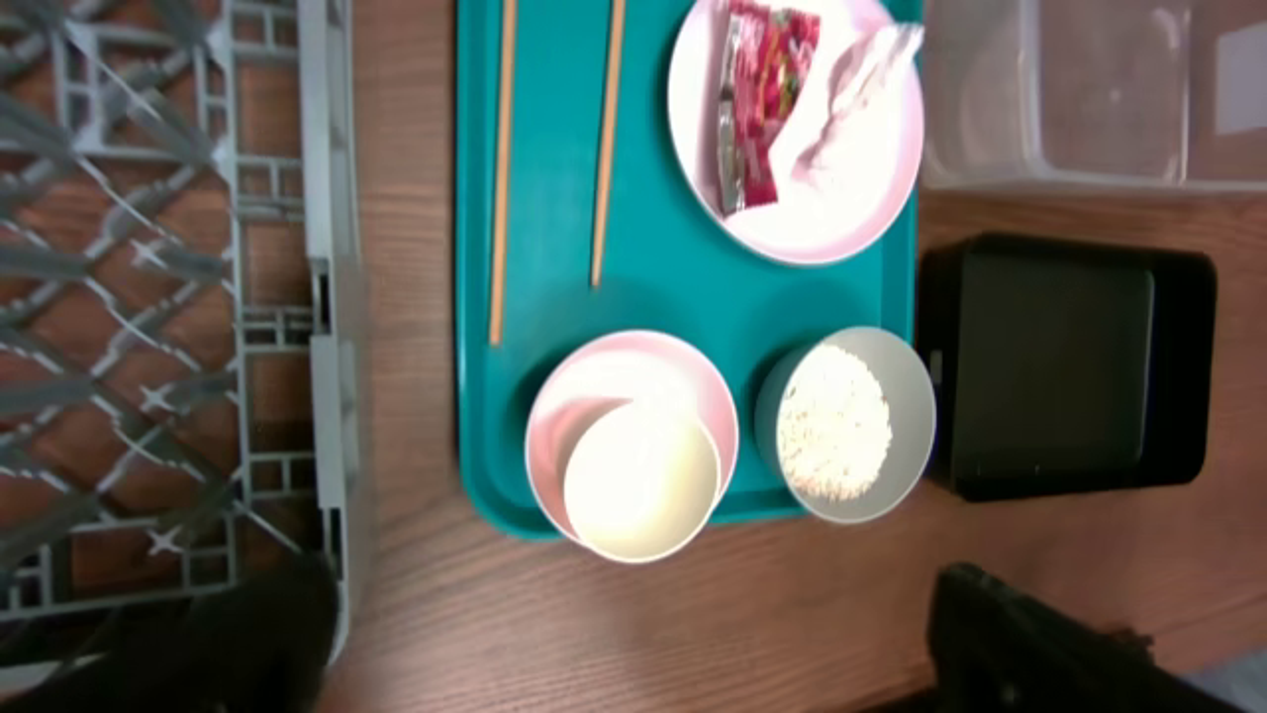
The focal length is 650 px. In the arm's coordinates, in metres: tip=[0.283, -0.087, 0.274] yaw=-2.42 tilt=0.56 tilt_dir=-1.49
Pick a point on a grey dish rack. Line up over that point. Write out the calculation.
Grey dish rack: at (111, 129)
Going straight down, the gripper lands at: (458, 410)
Gap right in the picture ≈ -0.152 m
Gap up in the picture ≈ 0.128 m
Picture right, in the arm's axes = (cos(yaw), sin(yaw)) = (cos(-2.42), sin(-2.42)) = (-0.751, -0.661)
Picture up, in the arm's axes = (-sin(yaw), cos(yaw)) = (0.661, -0.751)
Move = gap right × picture right + gap up × picture up = -0.152 × (-0.751, -0.661) + 0.128 × (0.661, -0.751) = (0.199, 0.004) m
Goal = tip + move = (0.283, -0.087) + (0.199, 0.004) = (0.482, -0.083) m
Distance to move = √(0.199² + 0.004²) = 0.199 m
Lined up before the move (within 0.02 m)? 0.199 ≥ 0.02, so no
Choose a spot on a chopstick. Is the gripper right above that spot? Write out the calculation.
Chopstick: at (614, 46)
Going straight down, the gripper lands at: (458, 410)
Gap right in the picture ≈ 0.084 m
Gap up in the picture ≈ 0.207 m
Picture right, in the arm's axes = (cos(yaw), sin(yaw)) = (cos(-2.42), sin(-2.42)) = (-0.751, -0.661)
Picture up, in the arm's axes = (-sin(yaw), cos(yaw)) = (0.661, -0.751)
Move = gap right × picture right + gap up × picture up = 0.084 × (-0.751, -0.661) + 0.207 × (0.661, -0.751) = (0.074, -0.211) m
Goal = tip + move = (0.283, -0.087) + (0.074, -0.211) = (0.357, -0.298) m
Distance to move = √(0.074² + (-0.211)²) = 0.224 m
Lined up (within 0.02 m)? 0.224 ≥ 0.02, so no
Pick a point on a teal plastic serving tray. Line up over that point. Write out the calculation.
Teal plastic serving tray: at (693, 288)
Going straight down, the gripper lands at: (458, 410)
Gap right in the picture ≈ 0.140 m
Gap up in the picture ≈ 0.071 m
Picture right, in the arm's axes = (cos(yaw), sin(yaw)) = (cos(-2.42), sin(-2.42)) = (-0.751, -0.661)
Picture up, in the arm's axes = (-sin(yaw), cos(yaw)) = (0.661, -0.751)
Move = gap right × picture right + gap up × picture up = 0.140 × (-0.751, -0.661) + 0.071 × (0.661, -0.751) = (-0.058, -0.146) m
Goal = tip + move = (0.283, -0.087) + (-0.058, -0.146) = (0.225, -0.233) m
Distance to move = √((-0.058)² + (-0.146)²) = 0.157 m
Lined up before the move (within 0.02 m)? 0.157 ≥ 0.02, so no
